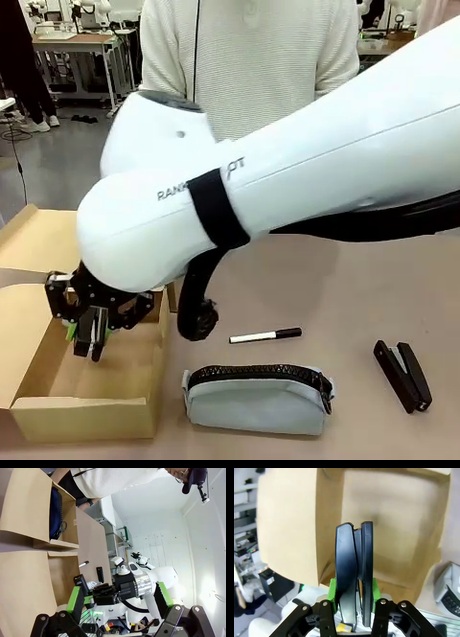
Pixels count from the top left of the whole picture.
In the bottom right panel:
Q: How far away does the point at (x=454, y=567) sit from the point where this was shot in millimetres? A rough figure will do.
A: 183
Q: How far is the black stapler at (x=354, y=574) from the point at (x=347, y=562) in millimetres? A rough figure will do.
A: 13
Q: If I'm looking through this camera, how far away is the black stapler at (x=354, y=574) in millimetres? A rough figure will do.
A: 118
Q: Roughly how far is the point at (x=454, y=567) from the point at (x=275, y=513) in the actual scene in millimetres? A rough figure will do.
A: 361
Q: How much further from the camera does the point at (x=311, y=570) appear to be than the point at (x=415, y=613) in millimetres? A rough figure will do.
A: 152
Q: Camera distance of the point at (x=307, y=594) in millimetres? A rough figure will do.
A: 431
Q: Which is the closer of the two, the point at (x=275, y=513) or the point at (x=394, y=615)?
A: point at (x=394, y=615)
